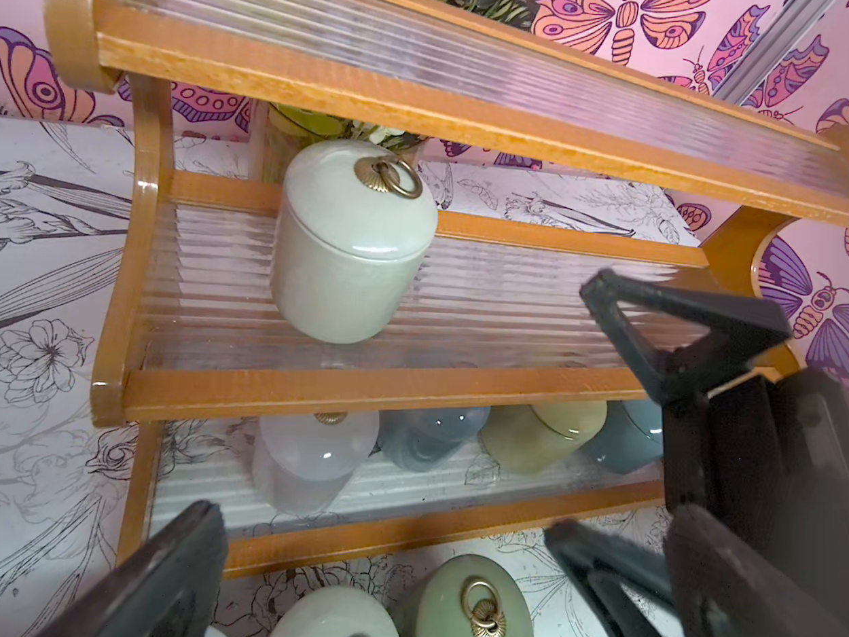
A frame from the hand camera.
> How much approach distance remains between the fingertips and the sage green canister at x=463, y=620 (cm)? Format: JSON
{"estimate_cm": 8.2}
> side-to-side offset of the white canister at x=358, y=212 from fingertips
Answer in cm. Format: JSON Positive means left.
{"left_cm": 3.9}
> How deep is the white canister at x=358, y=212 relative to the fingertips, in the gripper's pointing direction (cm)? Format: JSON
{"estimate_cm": 12.5}
